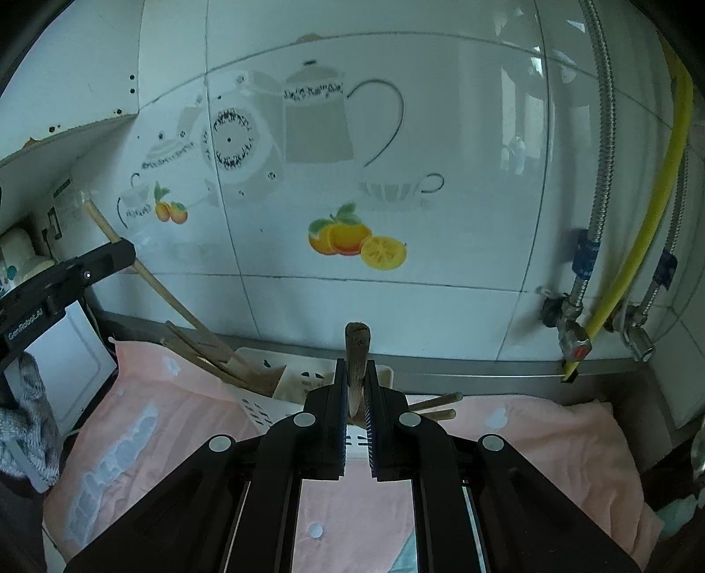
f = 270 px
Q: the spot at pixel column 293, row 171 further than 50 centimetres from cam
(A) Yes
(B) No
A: (B) No
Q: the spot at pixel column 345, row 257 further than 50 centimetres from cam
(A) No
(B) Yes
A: (A) No
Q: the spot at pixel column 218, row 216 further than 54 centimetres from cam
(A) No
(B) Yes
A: (A) No
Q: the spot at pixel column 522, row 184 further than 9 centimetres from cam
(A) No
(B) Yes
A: (B) Yes
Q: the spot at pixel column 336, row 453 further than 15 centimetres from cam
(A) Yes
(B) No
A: (B) No
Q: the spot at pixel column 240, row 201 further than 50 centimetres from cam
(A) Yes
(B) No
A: (B) No
